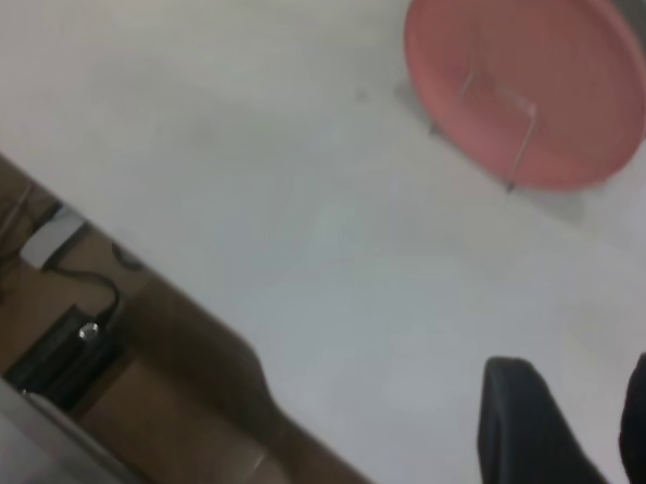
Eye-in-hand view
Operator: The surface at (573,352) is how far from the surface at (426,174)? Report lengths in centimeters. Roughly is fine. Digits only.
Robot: 19
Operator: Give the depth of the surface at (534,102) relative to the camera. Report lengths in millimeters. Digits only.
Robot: 506
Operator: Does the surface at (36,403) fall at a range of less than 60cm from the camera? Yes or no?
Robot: no
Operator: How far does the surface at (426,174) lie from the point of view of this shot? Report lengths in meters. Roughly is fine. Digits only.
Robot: 0.57
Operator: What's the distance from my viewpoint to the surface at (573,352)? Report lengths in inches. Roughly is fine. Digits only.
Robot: 20
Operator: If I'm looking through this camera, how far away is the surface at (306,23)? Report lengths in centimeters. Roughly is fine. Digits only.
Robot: 63
